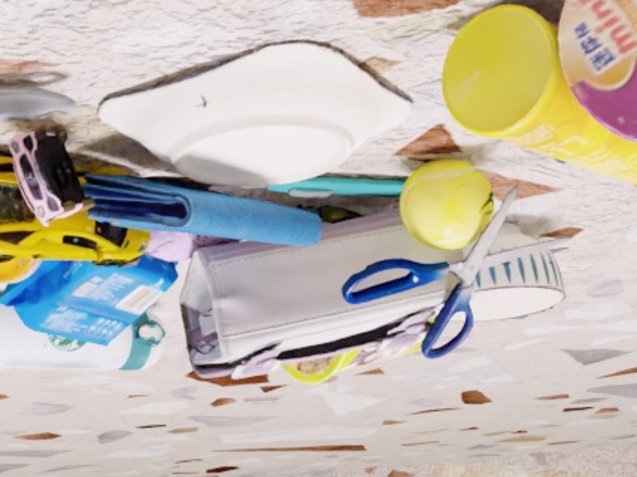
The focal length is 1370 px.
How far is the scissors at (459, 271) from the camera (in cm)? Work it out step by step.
Edges: (339, 293), (514, 200)
True span across the line of sight ≈ 13.9 cm
Apparent span = √((514 - 339)² + (293 - 200)²) = 198 px
Distance = focal length · true span / apparent span = 1370 · 13.9 / 198 = 96.2 cm
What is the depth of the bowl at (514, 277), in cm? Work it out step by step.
Edges: (512, 220), (512, 319)
True span across the line of sight ≈ 8.4 cm
Apparent span = 319 - 220 = 99 px
Distance = focal length · true span / apparent span = 1370 · 8.4 / 99 = 116.2 cm
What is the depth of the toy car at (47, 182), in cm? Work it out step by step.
Edges: (27, 132), (63, 218)
True span across the line of sight ≈ 5.6 cm
Apparent span = √((63 - 27)² + (218 - 132)²) = 93 px
Distance = focal length · true span / apparent span = 1370 · 5.6 / 93 = 82.5 cm
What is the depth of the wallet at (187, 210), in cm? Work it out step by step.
Edges: (86, 195), (323, 225)
True span across the line of sight ≈ 15.7 cm
Apparent span = √((323 - 86)² + (225 - 195)²) = 239 px
Distance = focal length · true span / apparent span = 1370 · 15.7 / 239 = 90.0 cm
